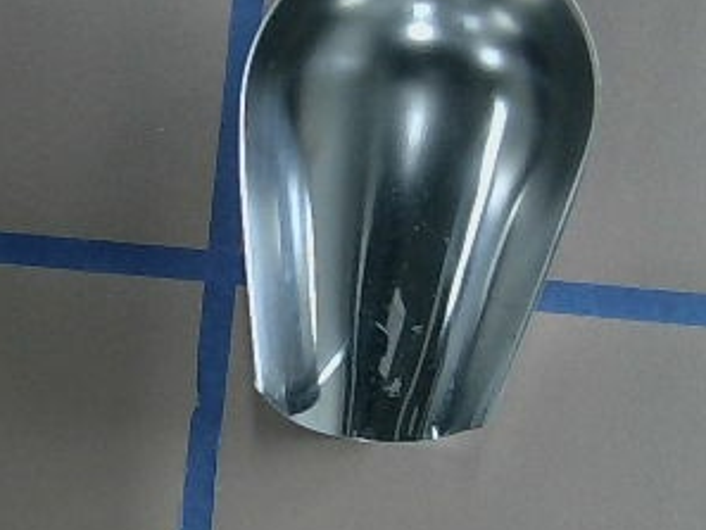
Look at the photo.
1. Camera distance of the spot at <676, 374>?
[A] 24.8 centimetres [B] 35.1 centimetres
B
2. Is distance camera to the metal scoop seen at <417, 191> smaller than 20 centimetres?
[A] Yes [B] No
B
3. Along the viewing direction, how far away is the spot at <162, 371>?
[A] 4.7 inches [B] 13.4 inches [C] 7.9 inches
B
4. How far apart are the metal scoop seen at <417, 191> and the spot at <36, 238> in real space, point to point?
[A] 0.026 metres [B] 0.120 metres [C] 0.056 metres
B
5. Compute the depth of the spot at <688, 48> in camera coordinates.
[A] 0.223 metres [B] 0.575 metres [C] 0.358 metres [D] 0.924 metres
C
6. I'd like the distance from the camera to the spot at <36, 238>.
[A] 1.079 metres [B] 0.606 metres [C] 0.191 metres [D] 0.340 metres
D
